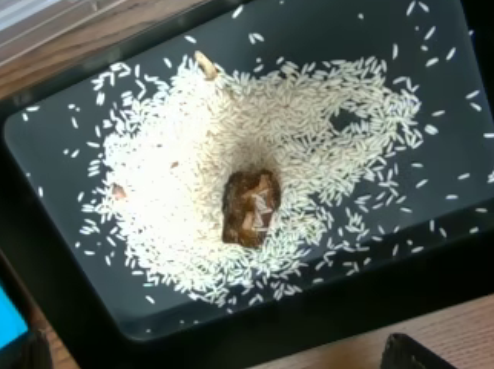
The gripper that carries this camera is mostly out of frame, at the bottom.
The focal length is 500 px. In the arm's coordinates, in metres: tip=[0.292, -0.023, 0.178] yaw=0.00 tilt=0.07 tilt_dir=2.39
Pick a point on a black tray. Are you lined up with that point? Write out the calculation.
Black tray: pixel (144, 354)
Where the gripper would land: (233, 116)
Error right in the picture ≈ -0.054 m
Error up in the picture ≈ -0.158 m
Picture right, in the arm's axes = (cos(yaw), sin(yaw)) = (cos(0.00), sin(0.00)) = (1.000, 0.000)
Picture up, in the arm's axes = (-sin(yaw), cos(yaw)) = (0.000, 1.000)
Move = error right × picture right + error up × picture up = -0.054 × (1.000, 0.000) + (-0.158) × (0.000, 1.000) = (-0.054, -0.158) m
Goal = tip + move = (0.292, -0.023) + (-0.054, -0.158) = (0.238, -0.181) m
Distance to move = √((-0.054)² + (-0.158)²) = 0.167 m
Lined up (within 0.02 m)? 0.167 ≥ 0.02, so no
